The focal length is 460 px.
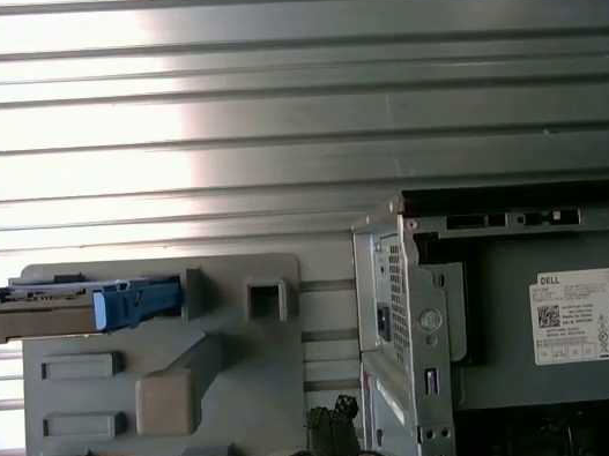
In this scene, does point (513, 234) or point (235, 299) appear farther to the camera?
point (235, 299)

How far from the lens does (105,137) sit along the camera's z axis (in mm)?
370

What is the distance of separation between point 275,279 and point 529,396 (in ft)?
0.572

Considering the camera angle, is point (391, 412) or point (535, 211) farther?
point (391, 412)

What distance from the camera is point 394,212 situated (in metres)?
0.209

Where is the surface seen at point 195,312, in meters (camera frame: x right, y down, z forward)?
(-0.081, 0.063, 0.339)

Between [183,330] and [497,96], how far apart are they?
318mm

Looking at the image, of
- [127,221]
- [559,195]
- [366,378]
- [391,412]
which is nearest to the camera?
[559,195]

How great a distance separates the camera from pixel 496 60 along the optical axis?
384 mm

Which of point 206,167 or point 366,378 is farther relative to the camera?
point 206,167

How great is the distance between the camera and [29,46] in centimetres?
37.4

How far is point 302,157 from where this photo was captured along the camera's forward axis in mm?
373

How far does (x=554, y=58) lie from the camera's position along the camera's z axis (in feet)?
1.265

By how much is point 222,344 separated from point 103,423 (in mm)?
106

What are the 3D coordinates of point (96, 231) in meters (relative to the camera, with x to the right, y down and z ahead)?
(-0.167, 0.003, 0.365)

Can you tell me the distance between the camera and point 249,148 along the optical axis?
0.373 meters

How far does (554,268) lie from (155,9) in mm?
351

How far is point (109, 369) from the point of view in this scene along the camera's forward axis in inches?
13.34

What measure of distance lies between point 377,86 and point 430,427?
275 millimetres

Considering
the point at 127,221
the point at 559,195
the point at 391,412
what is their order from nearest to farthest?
the point at 559,195 < the point at 391,412 < the point at 127,221

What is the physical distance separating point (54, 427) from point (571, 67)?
505 millimetres

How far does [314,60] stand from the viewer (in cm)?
37.9

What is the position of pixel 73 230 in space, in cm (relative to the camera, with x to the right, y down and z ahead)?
(-18.6, 0.2, 36.4)
